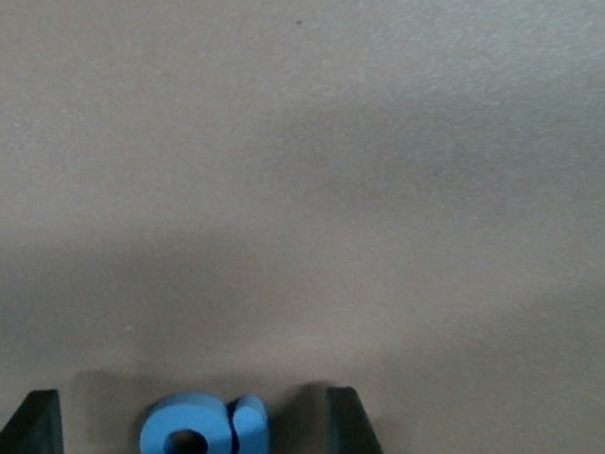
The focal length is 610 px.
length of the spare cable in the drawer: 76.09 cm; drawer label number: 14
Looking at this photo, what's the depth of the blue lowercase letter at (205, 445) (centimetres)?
16.5 centimetres
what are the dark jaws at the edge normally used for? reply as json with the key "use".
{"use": "gripping and picking up objects"}
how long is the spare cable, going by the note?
76.09 cm
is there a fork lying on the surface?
no, there's no fork in view.
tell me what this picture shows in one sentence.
a plain greyish surface with a blue, rounded letter-like piece partly in view at the bottom, between two dark gripper jaws.
